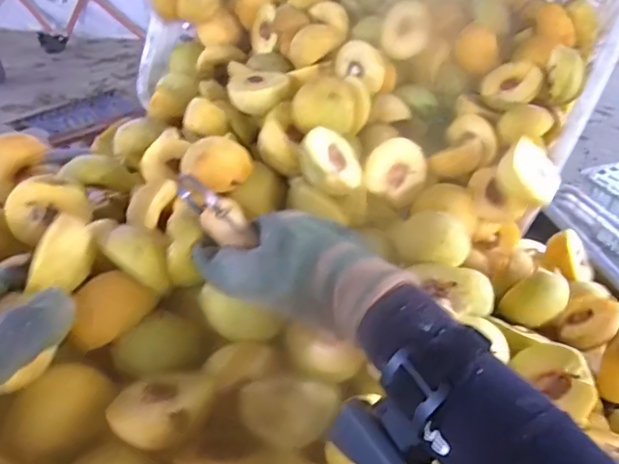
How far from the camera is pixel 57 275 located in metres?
0.350

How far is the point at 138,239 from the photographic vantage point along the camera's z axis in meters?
0.363

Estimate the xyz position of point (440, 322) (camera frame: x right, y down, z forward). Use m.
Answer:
(0.069, 0.048, 0.265)

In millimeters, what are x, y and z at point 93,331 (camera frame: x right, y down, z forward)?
(-140, 66, 353)

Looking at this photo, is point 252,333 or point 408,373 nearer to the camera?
point 408,373

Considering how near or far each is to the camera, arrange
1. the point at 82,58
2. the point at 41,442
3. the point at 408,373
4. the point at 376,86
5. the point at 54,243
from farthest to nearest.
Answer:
the point at 82,58, the point at 376,86, the point at 54,243, the point at 41,442, the point at 408,373

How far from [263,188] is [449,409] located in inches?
11.50

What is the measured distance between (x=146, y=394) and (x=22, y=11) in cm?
234.1

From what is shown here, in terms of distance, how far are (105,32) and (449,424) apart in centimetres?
231.5

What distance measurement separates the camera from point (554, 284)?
0.428m

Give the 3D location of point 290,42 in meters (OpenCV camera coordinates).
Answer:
(-0.020, -0.213, 0.592)

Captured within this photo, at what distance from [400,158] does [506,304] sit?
0.166 meters

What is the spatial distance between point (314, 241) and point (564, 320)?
26.6 centimetres

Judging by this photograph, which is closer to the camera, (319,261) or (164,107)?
(319,261)

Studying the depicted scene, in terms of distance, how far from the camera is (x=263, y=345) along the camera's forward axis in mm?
362

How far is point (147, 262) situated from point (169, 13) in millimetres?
408

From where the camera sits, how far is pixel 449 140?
1.763ft

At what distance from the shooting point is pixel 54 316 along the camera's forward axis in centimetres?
31.2

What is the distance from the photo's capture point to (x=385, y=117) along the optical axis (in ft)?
1.755

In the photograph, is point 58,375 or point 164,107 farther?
point 164,107

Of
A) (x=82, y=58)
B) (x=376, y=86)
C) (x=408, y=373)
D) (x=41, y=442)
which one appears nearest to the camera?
(x=408, y=373)

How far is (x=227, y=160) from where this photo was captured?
44.4cm

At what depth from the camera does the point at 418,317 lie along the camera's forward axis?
266 mm
